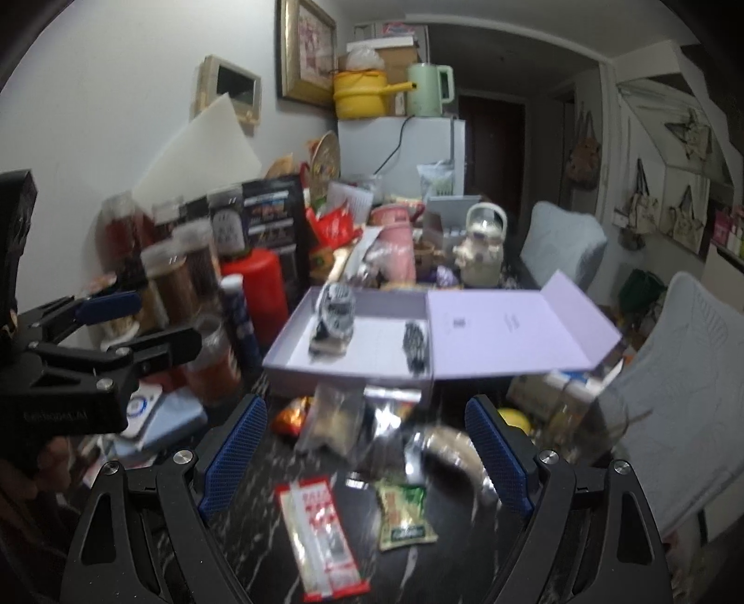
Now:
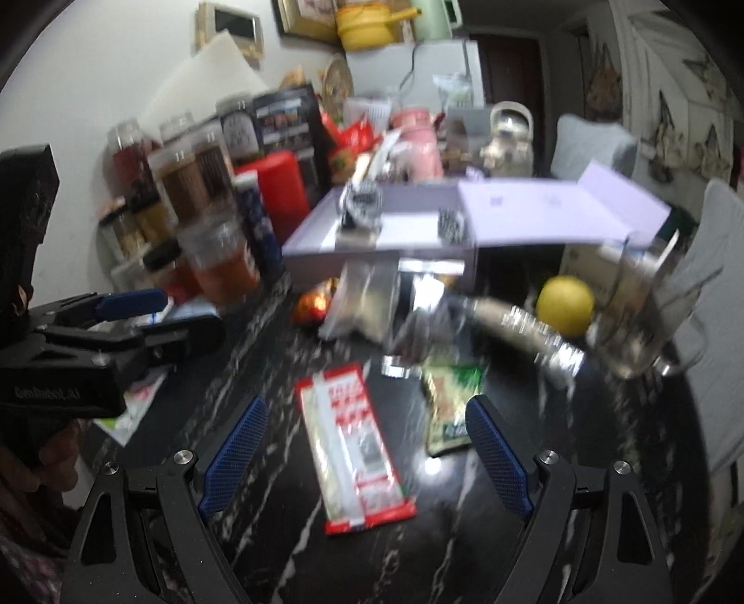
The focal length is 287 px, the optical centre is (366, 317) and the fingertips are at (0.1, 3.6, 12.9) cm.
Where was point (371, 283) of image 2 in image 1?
[340, 408]
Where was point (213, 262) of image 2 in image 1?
[201, 366]
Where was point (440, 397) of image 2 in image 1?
[390, 509]
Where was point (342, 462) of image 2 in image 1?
[315, 552]
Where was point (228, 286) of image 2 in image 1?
[213, 386]
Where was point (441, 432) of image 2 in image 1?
[389, 535]
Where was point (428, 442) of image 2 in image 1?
[379, 541]
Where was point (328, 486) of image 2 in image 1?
[304, 569]
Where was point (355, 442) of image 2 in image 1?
[324, 538]
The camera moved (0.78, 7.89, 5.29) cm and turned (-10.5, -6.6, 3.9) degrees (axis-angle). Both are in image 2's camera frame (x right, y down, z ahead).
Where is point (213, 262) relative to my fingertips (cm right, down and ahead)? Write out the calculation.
In image 1: (201, 366)
Lens distortion: too large to triangulate
Estimated depth ≈ 29.8 cm
Right of the camera ≈ -17.9 cm
Down from the camera ≈ -6.4 cm
From the fingertips = (right, down, depth) - fingertips = (-17.9, -6.4, 29.8) - (0.1, 3.6, 12.9) = (-18.0, -10.0, 16.9) cm
Would closing now pinch that exact spot? no
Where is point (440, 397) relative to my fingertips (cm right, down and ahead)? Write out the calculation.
In image 1: (390, 509)
Lens distortion: too large to triangulate
Estimated depth ≈ 20.3 cm
Right of the camera ≈ 5.5 cm
Down from the camera ≈ 6.0 cm
From the fingertips = (right, down, depth) - fingertips = (5.5, 6.0, 20.3) - (0.1, 3.6, 12.9) = (5.4, 2.4, 7.4) cm
Would closing now pinch that exact spot? no
